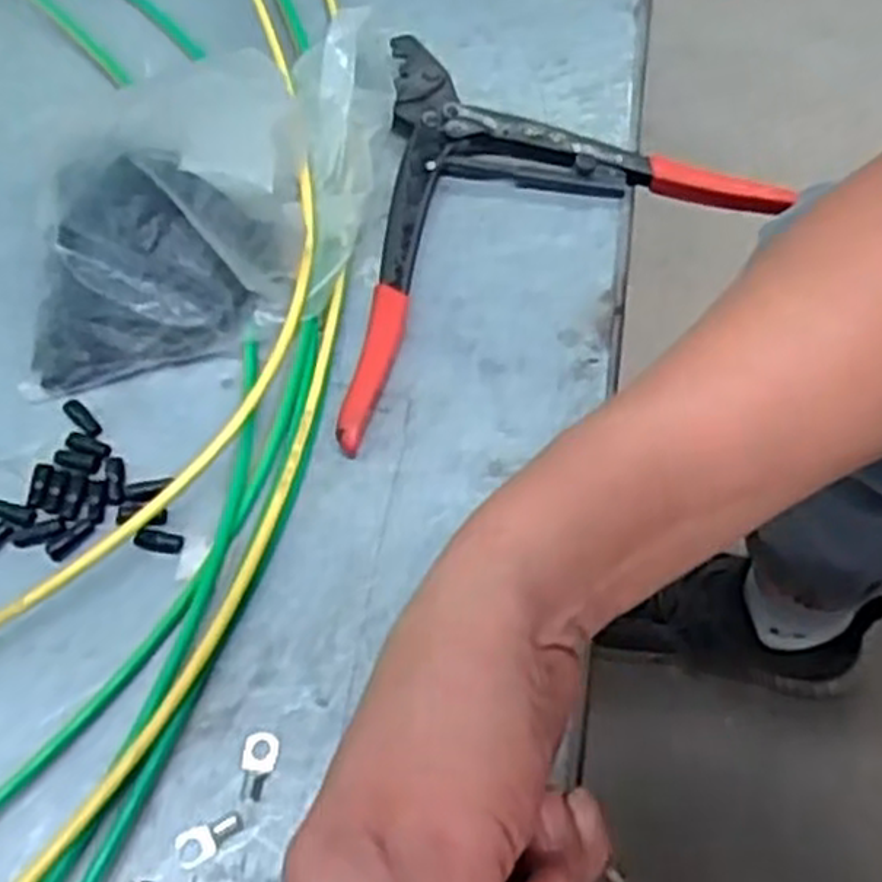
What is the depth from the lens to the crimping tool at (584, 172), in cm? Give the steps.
Edge pixels: (340, 450), (794, 191)
Physical size across the line of sight ≈ 29.0 cm
Apparent size = sqrt((794 - 340)^2 + (450 - 191)^2) = 523 px
Focal length ≈ 1030 px
Distance from the camera = focal length * physical size / apparent size = 1030 * 29.0 / 523 = 57.1 cm
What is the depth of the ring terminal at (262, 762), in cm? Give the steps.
Edge pixels: (266, 731), (249, 800)
Physical size across the line of sight ≈ 2.8 cm
Apparent size = sqrt((266 - 249)^2 + (800 - 731)^2) = 71 px
Distance from the camera = focal length * physical size / apparent size = 1030 * 2.8 / 71 = 40.6 cm
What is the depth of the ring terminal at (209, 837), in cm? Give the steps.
Edge pixels: (176, 855), (243, 823)
Physical size across the line of sight ≈ 2.8 cm
Apparent size = sqrt((243 - 176)^2 + (855 - 823)^2) = 74 px
Distance from the camera = focal length * physical size / apparent size = 1030 * 2.8 / 74 = 39.0 cm
